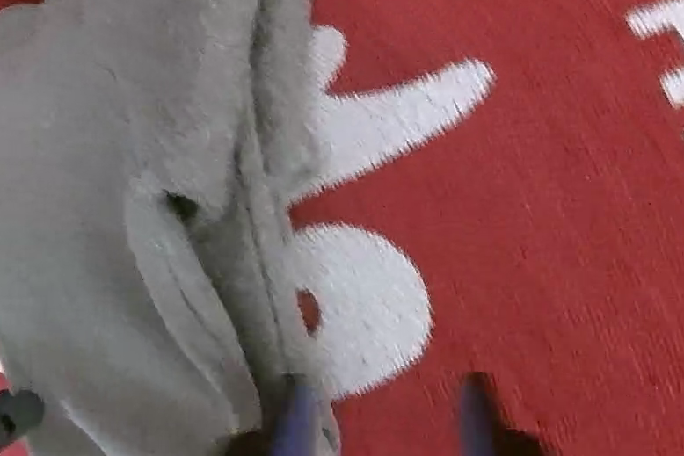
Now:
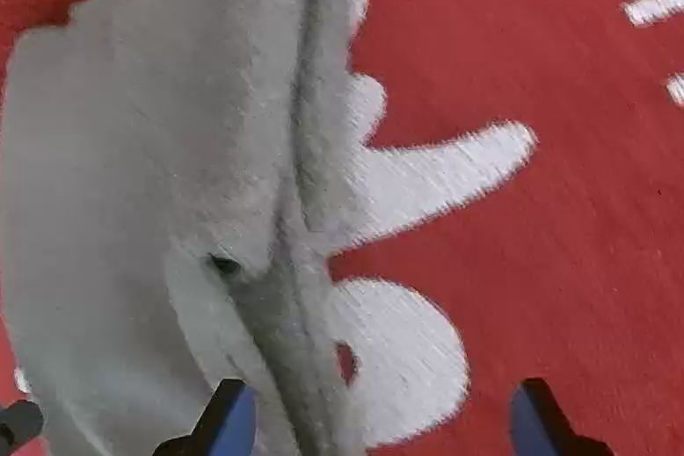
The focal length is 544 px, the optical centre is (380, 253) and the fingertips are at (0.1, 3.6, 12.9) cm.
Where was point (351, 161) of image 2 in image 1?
[311, 107]
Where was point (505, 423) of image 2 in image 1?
[468, 367]
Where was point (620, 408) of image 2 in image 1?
[591, 345]
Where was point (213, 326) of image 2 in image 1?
[170, 268]
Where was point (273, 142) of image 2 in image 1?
[231, 84]
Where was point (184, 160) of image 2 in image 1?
[145, 106]
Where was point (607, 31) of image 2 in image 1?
out of view
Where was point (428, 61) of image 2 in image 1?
[388, 9]
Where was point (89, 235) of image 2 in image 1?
[58, 197]
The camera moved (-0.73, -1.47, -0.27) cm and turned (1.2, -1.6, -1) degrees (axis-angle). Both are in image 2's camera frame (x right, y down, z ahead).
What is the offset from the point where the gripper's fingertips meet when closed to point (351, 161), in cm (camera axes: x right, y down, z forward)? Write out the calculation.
In image 1: (311, 107)
Lens distortion: too large to triangulate
Depth by eye ≈ 18.5 cm
Right of the camera = (x - centre x) × depth / focal length = (351 - 380) × 18.5 / 544 = -1.0 cm
Down from the camera = (y - centre y) × depth / focal length = (161 - 253) × 18.5 / 544 = -3.1 cm
Offset = (right, down, depth) - fingertips = (-1.0, -3.1, 18.5) - (0.1, 3.6, 12.9) = (-1.1, -6.7, 5.6) cm
If I closed now, would that point be between the fingertips? no
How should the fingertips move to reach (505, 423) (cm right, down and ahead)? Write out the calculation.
In image 1: (468, 367)
Lens distortion: too large to triangulate
Depth by eye ≈ 15.3 cm
Right of the camera ≈ 3.7 cm
Down from the camera ≈ 5.1 cm
Offset = (right, down, depth) - fingertips = (3.7, 5.1, 15.3) - (0.1, 3.6, 12.9) = (3.6, 1.5, 2.4) cm
If I closed now, would that point be between the fingertips? no
